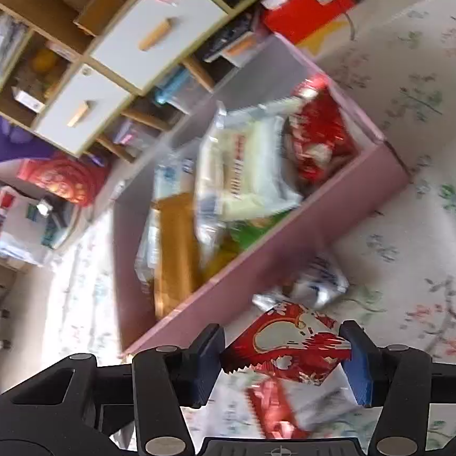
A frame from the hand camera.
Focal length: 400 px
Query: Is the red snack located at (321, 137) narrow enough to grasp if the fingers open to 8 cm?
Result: Yep.
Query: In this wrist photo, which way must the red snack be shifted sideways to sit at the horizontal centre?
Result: Left.
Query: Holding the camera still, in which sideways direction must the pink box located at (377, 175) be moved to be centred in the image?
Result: Left.
